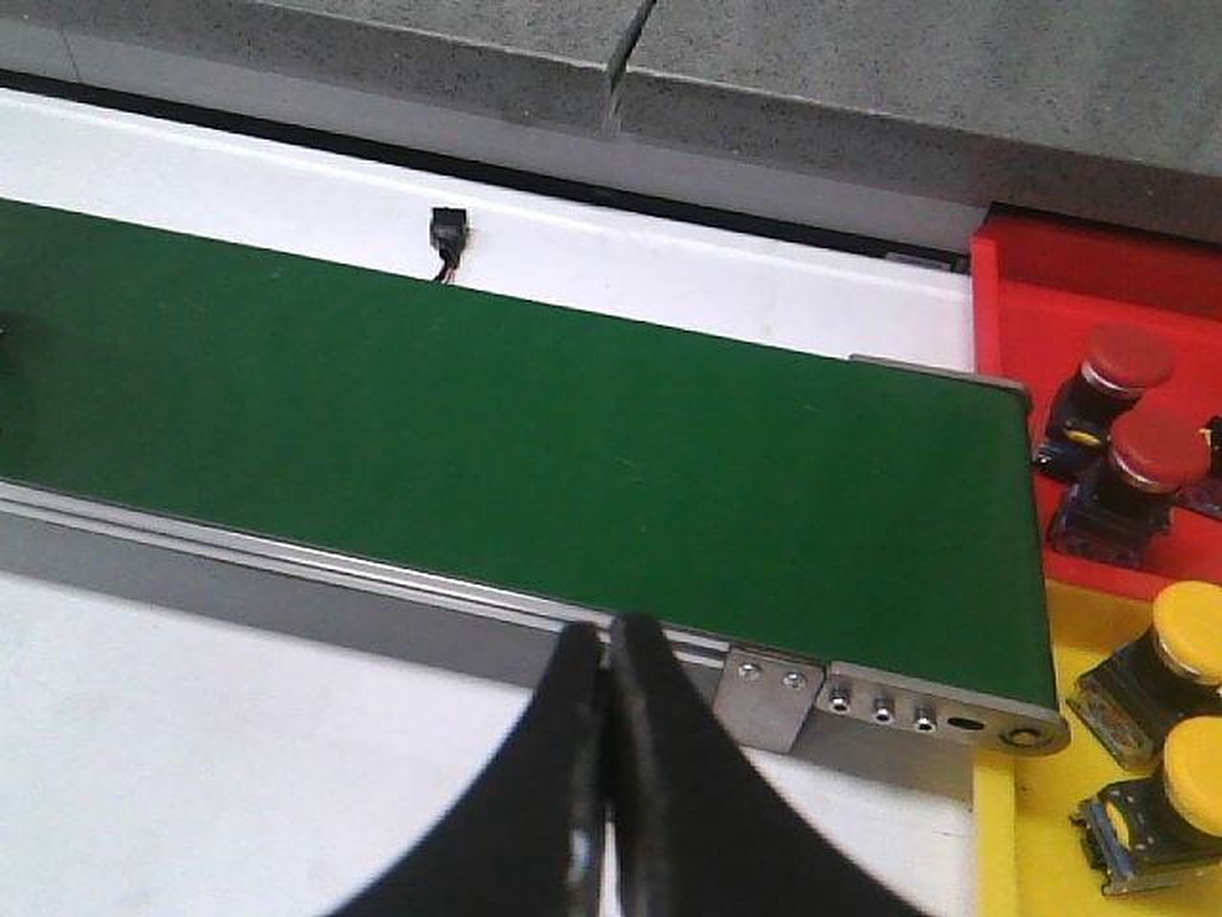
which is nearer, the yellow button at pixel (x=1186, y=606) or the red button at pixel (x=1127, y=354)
yellow button

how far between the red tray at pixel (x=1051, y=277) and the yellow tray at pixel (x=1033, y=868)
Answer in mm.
342

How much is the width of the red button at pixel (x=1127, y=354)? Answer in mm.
37

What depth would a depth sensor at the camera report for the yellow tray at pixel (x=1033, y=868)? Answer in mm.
345

